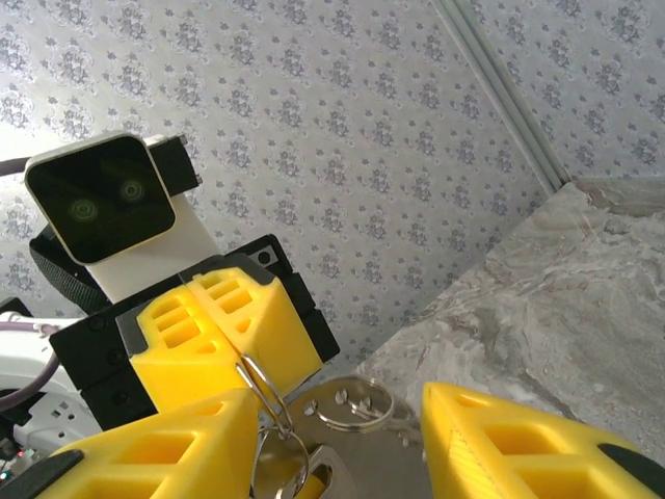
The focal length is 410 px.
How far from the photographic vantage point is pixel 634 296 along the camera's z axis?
0.465 m

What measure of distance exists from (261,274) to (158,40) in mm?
674

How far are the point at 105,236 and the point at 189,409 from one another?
104 mm

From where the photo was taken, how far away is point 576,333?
0.478m

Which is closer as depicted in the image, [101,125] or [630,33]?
[630,33]

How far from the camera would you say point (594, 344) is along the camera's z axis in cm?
44.9

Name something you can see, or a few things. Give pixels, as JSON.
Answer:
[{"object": "thin dull-grey metal oval keyring", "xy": [262, 393]}, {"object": "round ring", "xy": [353, 403]}]

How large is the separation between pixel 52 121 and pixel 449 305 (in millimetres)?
717

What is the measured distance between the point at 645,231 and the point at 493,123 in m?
0.358

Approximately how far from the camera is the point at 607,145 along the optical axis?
0.678 meters

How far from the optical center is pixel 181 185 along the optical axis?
0.173m

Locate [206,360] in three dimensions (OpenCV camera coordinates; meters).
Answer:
(-0.033, 0.029, 0.106)

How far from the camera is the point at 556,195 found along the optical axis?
30.12 inches

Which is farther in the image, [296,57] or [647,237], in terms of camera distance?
[296,57]

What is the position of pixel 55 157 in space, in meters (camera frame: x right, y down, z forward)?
(-0.098, -0.033, 0.141)

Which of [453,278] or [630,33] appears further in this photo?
[453,278]

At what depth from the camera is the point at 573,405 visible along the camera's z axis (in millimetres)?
409

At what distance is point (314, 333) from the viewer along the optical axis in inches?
7.40
